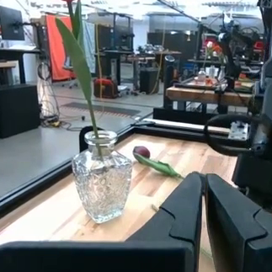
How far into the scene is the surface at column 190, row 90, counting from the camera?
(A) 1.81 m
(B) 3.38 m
(A)
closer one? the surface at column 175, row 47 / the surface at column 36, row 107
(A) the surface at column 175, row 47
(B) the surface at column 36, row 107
(B)
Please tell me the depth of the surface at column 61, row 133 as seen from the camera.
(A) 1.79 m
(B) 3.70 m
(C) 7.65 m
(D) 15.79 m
(B)
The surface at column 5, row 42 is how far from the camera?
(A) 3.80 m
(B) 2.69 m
(A)
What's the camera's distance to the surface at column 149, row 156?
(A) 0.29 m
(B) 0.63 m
(B)
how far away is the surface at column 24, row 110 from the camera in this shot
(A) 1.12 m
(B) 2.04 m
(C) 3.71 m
(C)
